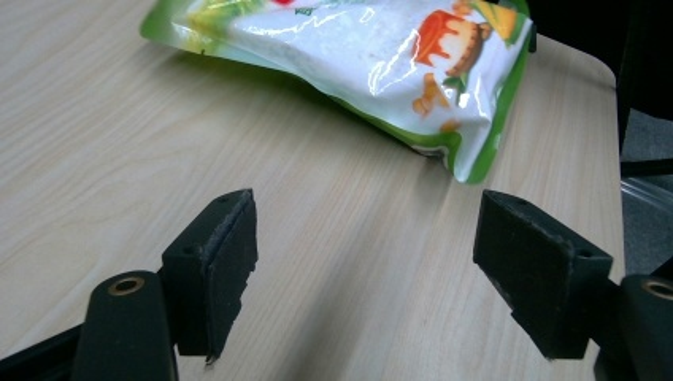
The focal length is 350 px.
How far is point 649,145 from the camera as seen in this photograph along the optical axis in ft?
4.002

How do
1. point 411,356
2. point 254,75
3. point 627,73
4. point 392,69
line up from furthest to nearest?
point 627,73 > point 254,75 > point 392,69 > point 411,356

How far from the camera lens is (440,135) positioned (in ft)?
0.586

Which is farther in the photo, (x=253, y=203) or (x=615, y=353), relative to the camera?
(x=253, y=203)

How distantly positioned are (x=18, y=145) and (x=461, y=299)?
0.225 meters

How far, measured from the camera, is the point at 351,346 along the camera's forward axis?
0.465 ft

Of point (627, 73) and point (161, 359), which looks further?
point (627, 73)

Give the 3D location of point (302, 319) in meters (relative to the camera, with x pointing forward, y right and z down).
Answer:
(0.144, -0.014, 0.054)

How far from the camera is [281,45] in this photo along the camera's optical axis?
0.182 m

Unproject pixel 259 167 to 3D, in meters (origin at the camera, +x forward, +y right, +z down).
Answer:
(0.182, -0.041, -0.012)

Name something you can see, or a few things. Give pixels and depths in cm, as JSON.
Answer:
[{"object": "starch bag", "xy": [381, 64], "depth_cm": 17.8}]

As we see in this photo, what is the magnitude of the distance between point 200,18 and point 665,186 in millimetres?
1575

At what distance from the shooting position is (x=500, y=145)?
221mm

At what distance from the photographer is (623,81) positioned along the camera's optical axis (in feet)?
0.901

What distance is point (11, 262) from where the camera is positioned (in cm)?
13.8

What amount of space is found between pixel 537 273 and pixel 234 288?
0.069m

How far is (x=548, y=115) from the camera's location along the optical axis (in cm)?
24.7

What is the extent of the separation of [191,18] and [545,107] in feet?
0.801
